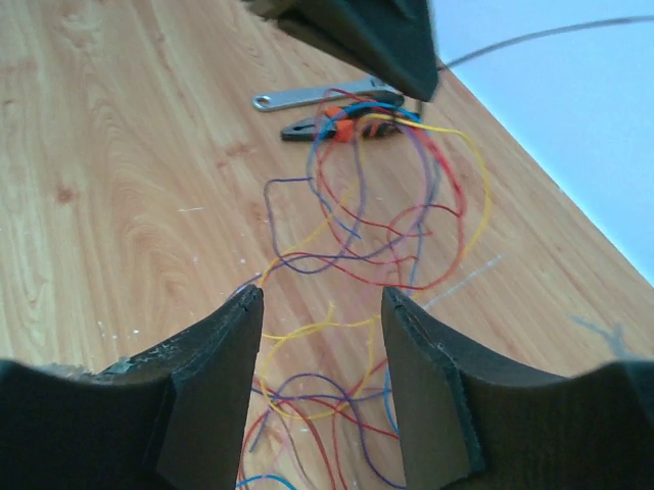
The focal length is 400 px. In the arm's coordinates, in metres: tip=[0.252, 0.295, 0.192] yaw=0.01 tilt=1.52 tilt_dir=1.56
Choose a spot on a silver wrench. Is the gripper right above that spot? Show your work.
Silver wrench: at (273, 101)
Where the gripper would land: (246, 412)
Offset right in the image ≈ -0.010 m (as if seen from straight overhead; perspective puts the point's pixel right of the landing spot)
Offset up in the image ≈ 0.353 m
Image right, in the arm's axes = (cos(yaw), sin(yaw)) = (cos(0.01), sin(0.01)) = (1.000, 0.010)
Image up, in the arm's axes = (-sin(yaw), cos(yaw)) = (-0.010, 1.000)
Move = offset right × image right + offset up × image up = -0.010 × (1.000, 0.010) + 0.353 × (-0.010, 1.000) = (-0.014, 0.353) m
Target = tip + move = (0.252, 0.295) + (-0.014, 0.353) = (0.238, 0.648) m
Length of the move = √((-0.014)² + 0.353²) = 0.353 m
Lined up (within 0.02 m)? 0.353 ≥ 0.02, so no
